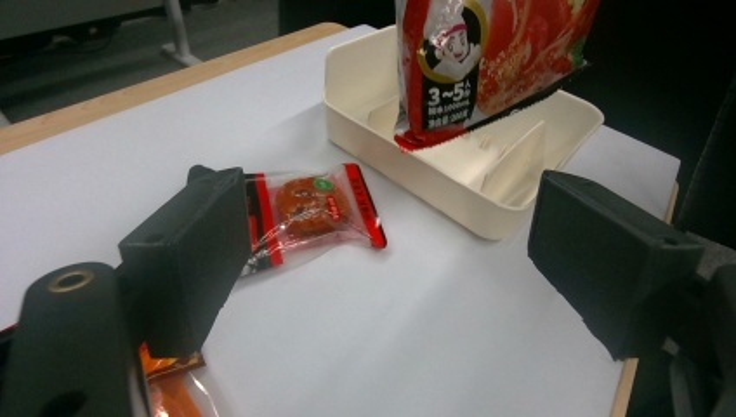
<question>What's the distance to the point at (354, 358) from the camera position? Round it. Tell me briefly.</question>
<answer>Depth: 25 cm.</answer>
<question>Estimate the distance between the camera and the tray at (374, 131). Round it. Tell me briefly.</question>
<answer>Estimated at 34 cm.</answer>
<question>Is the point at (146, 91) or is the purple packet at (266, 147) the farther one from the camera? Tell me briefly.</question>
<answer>I can't spot any purple packet.</answer>
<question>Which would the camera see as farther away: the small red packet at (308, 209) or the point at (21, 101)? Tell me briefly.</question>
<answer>Farther: the point at (21, 101)</answer>
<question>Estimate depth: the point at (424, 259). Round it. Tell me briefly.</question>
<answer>About 31 cm from the camera.</answer>
